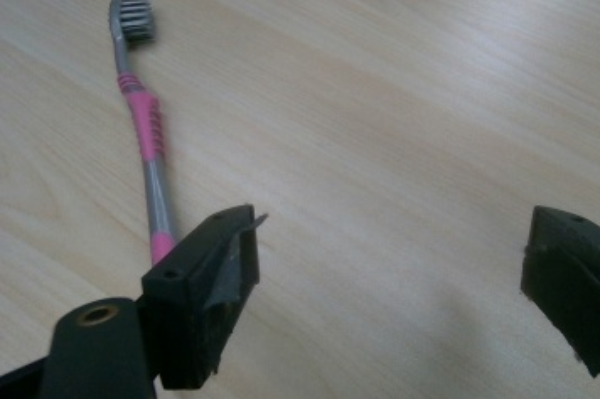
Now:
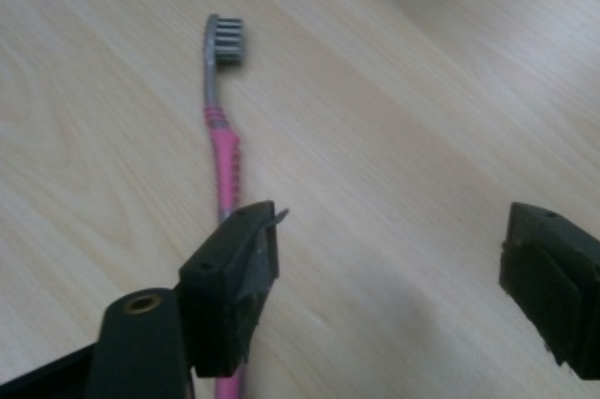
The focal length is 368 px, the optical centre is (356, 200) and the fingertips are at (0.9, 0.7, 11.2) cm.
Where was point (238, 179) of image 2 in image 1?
[160, 135]
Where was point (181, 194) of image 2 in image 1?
[106, 161]
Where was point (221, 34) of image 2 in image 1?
[126, 12]
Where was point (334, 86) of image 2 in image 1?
[250, 45]
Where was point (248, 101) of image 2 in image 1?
[164, 70]
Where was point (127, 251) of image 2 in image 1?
[56, 223]
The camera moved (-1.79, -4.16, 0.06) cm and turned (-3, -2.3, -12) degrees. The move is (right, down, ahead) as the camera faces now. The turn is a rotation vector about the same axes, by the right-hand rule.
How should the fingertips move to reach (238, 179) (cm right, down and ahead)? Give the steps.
Same point in image 1: (160, 135)
Lens distortion: small
Without the rotation = (160, 135) rotated by (3, 2.3, 12) degrees = (196, 79)
Disparity in y = 79 - 179 = -100 px
Pixels from centre = 79 - 200 = -121 px
Depth = (focal length * move down - pixels from centre * move ahead) / disparity = (368 * (-4.16) - (-121) * 0.06) / (-100) = (-1530.88 - (-7.26)) / (-100) = -1523.62 / (-100) = 15.2 cm
Right of the camera = (x - centre x) * depth / focal length = (238 - 356) * 15.2 / 368 = -4.9 cm
Down from the camera = (y - centre y) * depth / focal length = (179 - 200) * 15.2 / 368 = -0.9 cm
Offset = (right, down, depth) - fingertips = (-4.9, -0.9, 15.2) - (0.9, 0.7, 11.2) = (-5.8, -1.6, 4.0) cm
Would closing now pinch that exact spot? no
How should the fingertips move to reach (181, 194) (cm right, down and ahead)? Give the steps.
Same point in image 1: (106, 161)
Lens distortion: small
Without the rotation = (106, 161) rotated by (3, 2.3, 12) degrees = (140, 94)
Disparity in y = 94 - 194 = -100 px
Pixels from centre = 94 - 200 = -106 px
Depth = (focal length * move down - pixels from centre * move ahead) / disparity = (368 * (-4.16) - (-106) * 0.06) / (-100) = (-1530.88 - (-6.36)) / (-100) = -1524.52 / (-100) = 15.2 cm
Right of the camera = (x - centre x) * depth / focal length = (181 - 356) * 15.2 / 368 = -7.2 cm
Down from the camera = (y - centre y) * depth / focal length = (194 - 200) * 15.2 / 368 = -0.2 cm
Offset = (right, down, depth) - fingertips = (-7.2, -0.2, 15.2) - (0.9, 0.7, 11.2) = (-8.1, -0.9, 4.0) cm
Would closing now pinch that exact spot? no
